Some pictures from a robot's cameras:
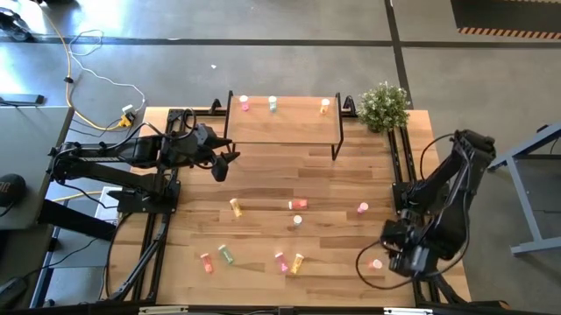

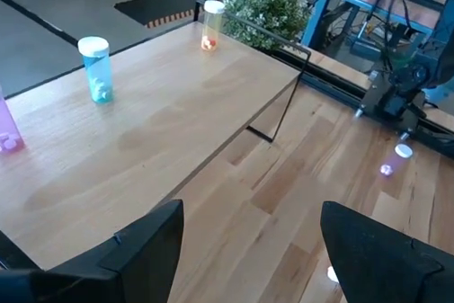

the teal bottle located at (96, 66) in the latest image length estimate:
66 mm
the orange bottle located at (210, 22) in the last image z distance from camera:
399 mm
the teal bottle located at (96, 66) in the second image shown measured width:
25 mm
